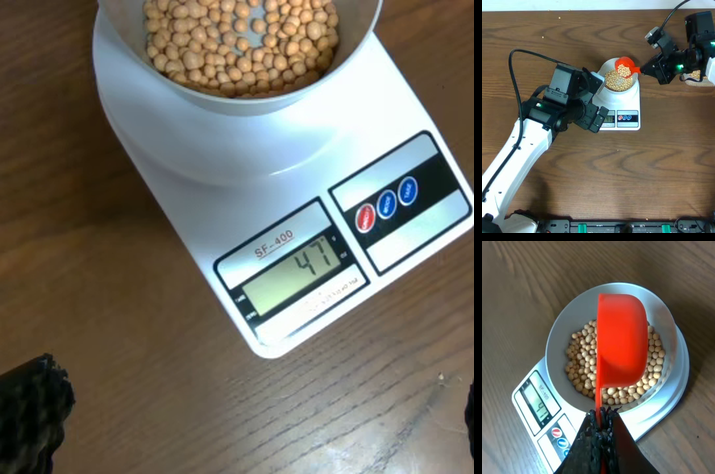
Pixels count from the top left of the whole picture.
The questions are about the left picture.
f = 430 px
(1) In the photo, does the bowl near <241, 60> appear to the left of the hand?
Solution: yes
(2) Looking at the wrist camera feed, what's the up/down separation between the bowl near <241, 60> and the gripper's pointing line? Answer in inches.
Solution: up 2.3 inches
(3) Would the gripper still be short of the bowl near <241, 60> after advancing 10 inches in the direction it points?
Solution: no
